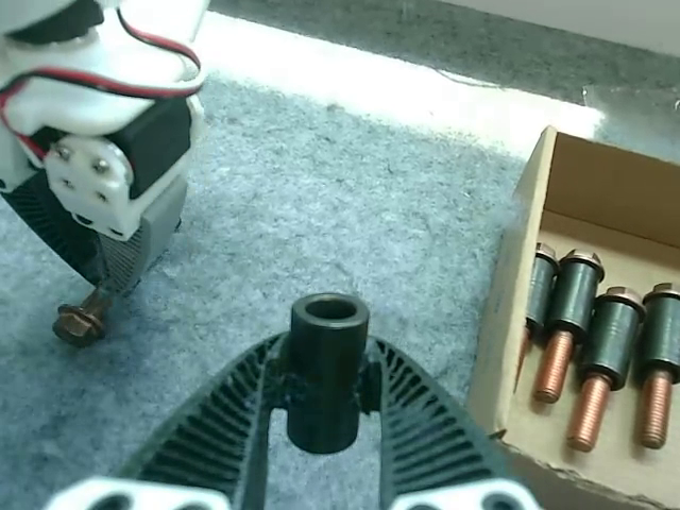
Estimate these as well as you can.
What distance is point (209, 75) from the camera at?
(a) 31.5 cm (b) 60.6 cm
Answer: (a) 31.5 cm
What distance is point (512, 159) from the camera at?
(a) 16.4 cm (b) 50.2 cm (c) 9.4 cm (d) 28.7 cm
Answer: (d) 28.7 cm
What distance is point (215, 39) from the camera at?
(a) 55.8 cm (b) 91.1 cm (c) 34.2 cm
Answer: (c) 34.2 cm
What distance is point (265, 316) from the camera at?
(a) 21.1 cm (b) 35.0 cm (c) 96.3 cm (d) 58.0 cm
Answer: (a) 21.1 cm
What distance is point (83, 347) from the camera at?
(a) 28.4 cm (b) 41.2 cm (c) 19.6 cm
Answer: (c) 19.6 cm
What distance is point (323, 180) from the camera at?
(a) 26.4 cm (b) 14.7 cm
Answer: (a) 26.4 cm
